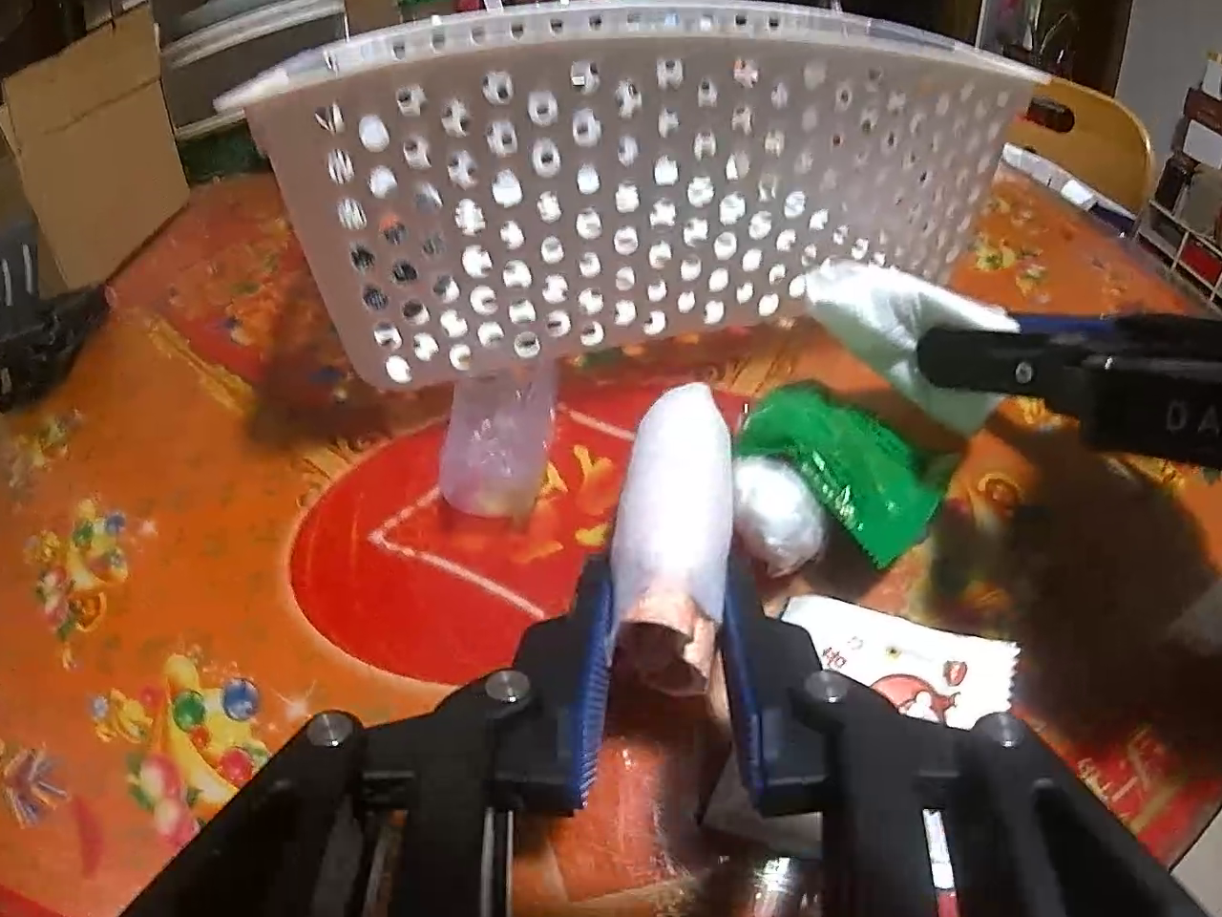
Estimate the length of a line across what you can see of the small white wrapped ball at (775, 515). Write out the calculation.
Physical span ≈ 3.4 cm
Edges: (737, 458), (807, 563)
Apparent span = √((807 - 737)² + (563 - 458)²) = 126 px
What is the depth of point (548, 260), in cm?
17.4
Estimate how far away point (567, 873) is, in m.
0.100
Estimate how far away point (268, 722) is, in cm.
11.6
